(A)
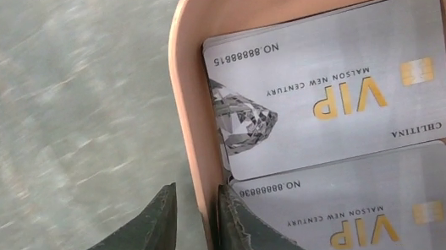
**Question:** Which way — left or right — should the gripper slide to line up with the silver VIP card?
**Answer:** right

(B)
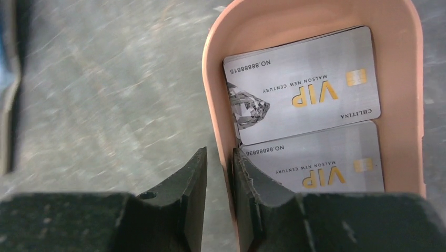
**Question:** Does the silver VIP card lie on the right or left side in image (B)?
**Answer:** right

